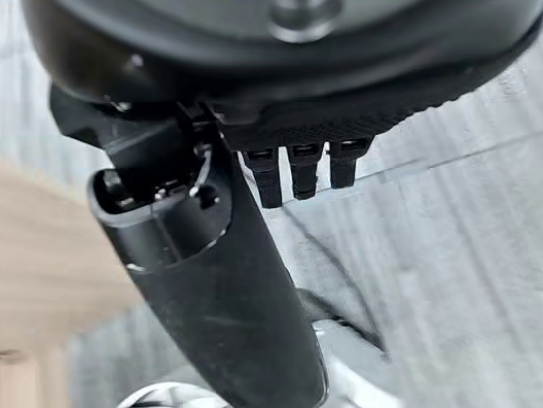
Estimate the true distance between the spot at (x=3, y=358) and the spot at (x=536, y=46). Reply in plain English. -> 41.6 inches or so.
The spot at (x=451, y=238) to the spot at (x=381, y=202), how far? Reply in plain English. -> Looks like 4.7 inches.
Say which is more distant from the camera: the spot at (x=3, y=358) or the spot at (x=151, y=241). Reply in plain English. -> The more distant is the spot at (x=3, y=358).
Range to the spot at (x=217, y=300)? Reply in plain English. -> It's roughly 3.3 inches from the lens.
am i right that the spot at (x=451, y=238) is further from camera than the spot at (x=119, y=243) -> yes
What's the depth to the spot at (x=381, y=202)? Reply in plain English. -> Depth: 20.9 inches.
